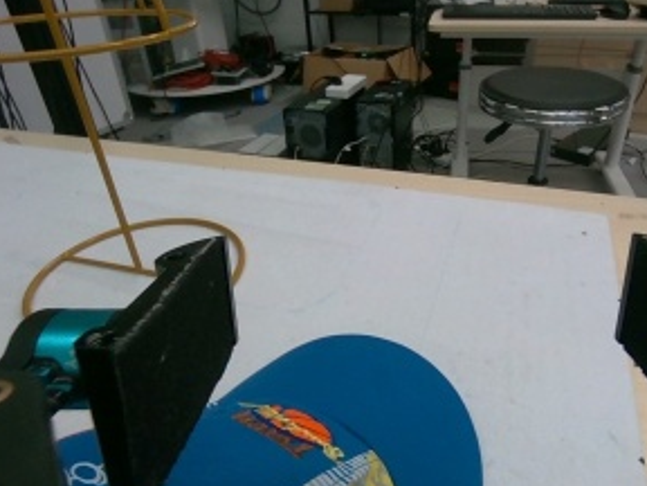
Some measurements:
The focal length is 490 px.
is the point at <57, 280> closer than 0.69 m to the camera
yes
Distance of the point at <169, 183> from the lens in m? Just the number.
0.540
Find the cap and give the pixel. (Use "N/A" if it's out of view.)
<349, 435>
